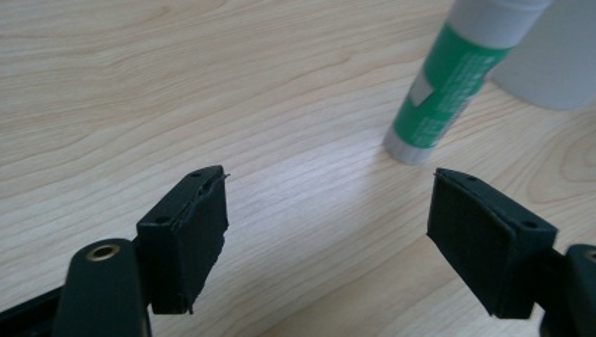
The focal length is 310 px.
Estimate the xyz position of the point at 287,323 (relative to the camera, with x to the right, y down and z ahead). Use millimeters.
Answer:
(-4, 59, 115)

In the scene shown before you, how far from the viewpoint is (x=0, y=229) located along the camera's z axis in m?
0.124

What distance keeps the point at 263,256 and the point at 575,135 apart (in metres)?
0.200

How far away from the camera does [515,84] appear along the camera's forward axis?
0.194m

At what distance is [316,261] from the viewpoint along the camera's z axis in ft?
0.423

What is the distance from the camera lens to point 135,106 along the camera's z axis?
165mm

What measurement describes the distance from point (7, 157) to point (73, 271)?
0.128m

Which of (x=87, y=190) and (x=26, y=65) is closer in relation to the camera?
(x=87, y=190)

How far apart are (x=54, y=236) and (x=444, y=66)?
6.66 inches

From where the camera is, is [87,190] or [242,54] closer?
[87,190]

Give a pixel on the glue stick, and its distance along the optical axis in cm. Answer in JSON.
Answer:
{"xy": [451, 84], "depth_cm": 11.6}

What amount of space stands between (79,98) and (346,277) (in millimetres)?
165

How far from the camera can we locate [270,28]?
0.212 meters

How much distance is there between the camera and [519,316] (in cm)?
6.6

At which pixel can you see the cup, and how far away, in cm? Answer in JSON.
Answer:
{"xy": [555, 63], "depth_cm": 17.4}

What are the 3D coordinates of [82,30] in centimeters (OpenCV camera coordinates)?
(-13.7, -8.8, 19.2)

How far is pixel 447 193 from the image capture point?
8.3 centimetres

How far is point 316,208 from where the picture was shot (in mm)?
142

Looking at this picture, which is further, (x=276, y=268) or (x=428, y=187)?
(x=428, y=187)
